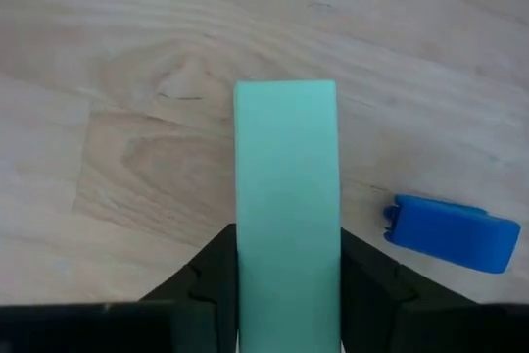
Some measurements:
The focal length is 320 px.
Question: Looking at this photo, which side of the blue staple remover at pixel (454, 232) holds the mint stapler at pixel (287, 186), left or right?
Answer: left

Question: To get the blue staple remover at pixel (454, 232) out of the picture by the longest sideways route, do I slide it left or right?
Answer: left

